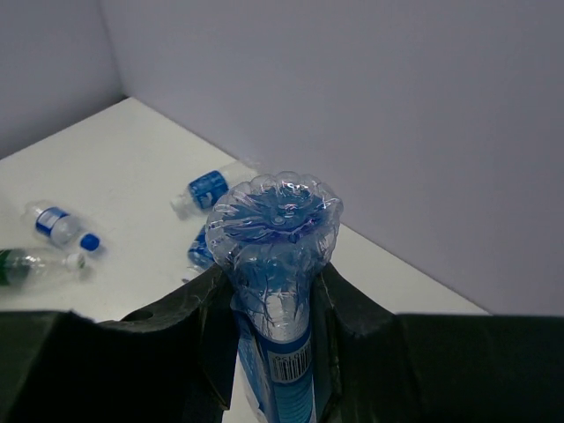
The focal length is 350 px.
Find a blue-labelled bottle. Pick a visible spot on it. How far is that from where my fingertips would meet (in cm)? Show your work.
Where the fingertips would meet: pixel (276, 253), depth ≈ 14.9 cm
Blue-labelled bottle: pixel (204, 189), depth ≈ 70.1 cm
Ahead = object depth - fingertip depth = 70.1 - 14.9 = 55.2 cm
Right of the fingertips ≈ -16.6 cm
Down from the fingertips ≈ -5.8 cm
Distance = √(ahead² + right² + down²) = √(55.2² + (-16.6)² + (-5.8)²) = 57.9 cm
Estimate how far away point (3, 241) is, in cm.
66.3
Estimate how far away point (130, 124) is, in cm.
91.3
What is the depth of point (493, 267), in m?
0.555
